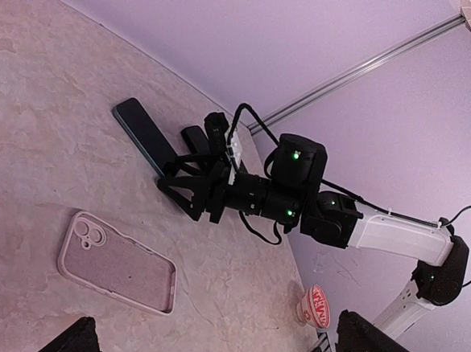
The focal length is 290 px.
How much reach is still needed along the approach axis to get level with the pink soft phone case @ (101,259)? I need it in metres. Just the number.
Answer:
0.161
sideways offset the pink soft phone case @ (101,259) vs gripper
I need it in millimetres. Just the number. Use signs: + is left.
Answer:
+120
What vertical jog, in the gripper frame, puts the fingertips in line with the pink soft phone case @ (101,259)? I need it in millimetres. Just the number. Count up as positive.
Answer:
-100
